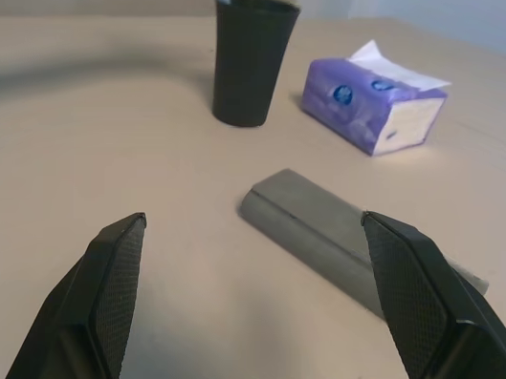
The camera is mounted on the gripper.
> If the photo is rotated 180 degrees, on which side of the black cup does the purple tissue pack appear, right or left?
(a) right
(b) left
(b)
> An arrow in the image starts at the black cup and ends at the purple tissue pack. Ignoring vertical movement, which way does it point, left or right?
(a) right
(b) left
(a)
